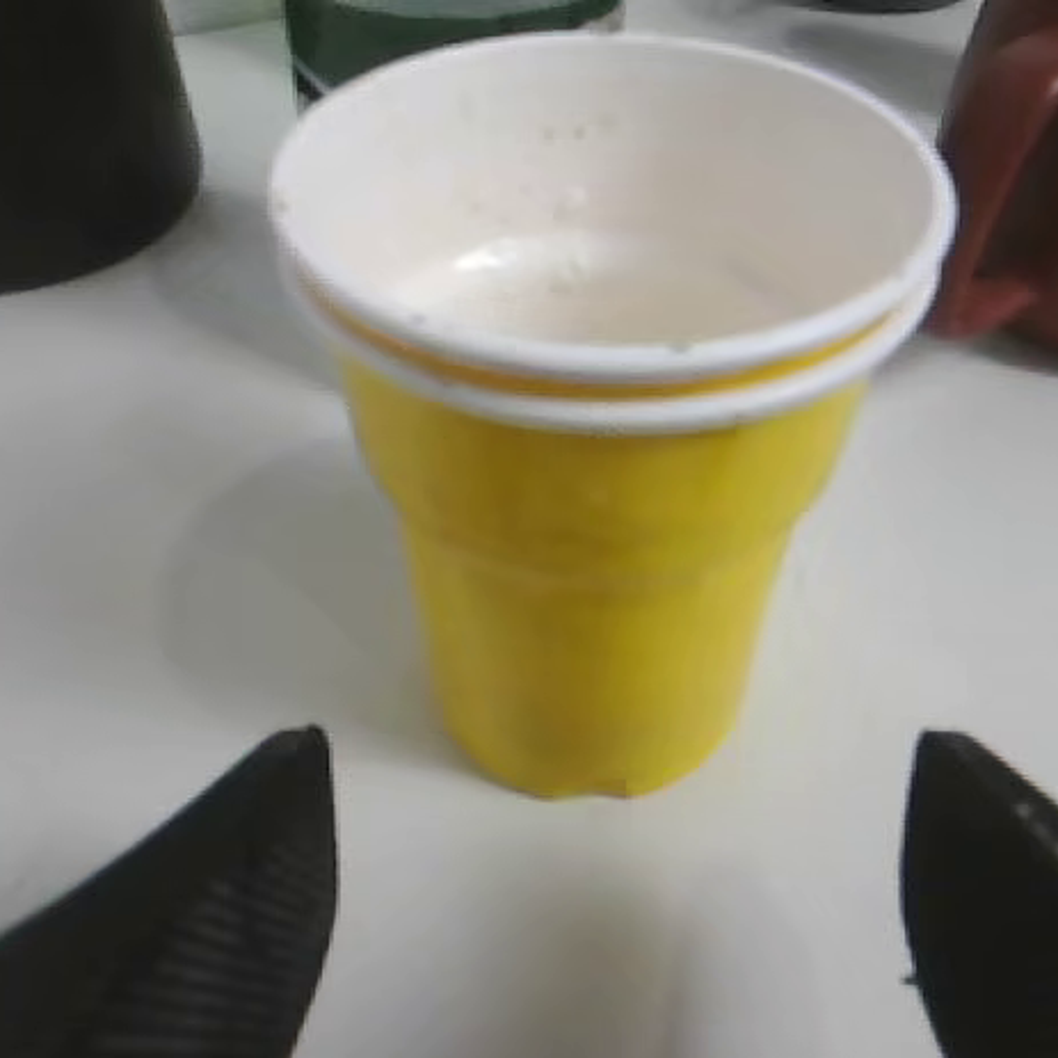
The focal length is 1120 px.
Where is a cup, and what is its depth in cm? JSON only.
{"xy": [606, 275], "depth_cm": 15.3}
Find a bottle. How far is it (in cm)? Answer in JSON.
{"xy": [343, 39], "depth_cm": 17.7}
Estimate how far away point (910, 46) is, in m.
0.376
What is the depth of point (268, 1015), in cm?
9.4
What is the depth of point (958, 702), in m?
0.167
